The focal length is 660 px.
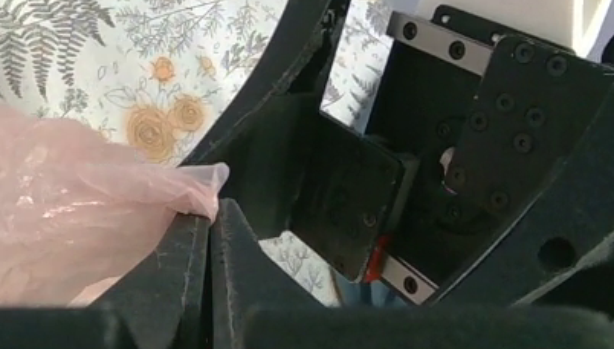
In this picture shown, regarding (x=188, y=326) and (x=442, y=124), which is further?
(x=442, y=124)

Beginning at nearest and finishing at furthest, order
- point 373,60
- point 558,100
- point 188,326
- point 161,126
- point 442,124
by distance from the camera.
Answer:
point 188,326
point 558,100
point 442,124
point 161,126
point 373,60

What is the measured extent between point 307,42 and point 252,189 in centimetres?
5.5

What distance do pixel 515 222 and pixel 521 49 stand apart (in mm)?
53

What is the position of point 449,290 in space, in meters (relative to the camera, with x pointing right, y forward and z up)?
(0.033, 0.162, -0.027)

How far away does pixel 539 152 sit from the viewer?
0.187m

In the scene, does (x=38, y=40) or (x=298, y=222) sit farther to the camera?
(x=38, y=40)

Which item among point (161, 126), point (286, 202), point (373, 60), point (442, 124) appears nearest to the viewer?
point (442, 124)

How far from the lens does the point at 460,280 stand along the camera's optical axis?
0.162 m

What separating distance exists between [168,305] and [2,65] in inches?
14.52

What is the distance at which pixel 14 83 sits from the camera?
1.311 ft

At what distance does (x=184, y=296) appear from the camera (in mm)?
88

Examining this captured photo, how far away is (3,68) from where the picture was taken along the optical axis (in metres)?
0.396

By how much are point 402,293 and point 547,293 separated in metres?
0.068

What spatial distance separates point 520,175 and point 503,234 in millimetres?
34

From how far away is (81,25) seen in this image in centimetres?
44.6

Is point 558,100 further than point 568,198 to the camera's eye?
Yes

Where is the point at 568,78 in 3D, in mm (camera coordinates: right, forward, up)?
(67, 179, 25)

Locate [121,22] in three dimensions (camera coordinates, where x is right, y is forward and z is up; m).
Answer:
(-0.139, 0.472, 0.114)

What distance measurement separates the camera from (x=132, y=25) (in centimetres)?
47.9

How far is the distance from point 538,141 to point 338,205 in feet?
0.255

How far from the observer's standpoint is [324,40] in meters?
0.228

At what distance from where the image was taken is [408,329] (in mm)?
36
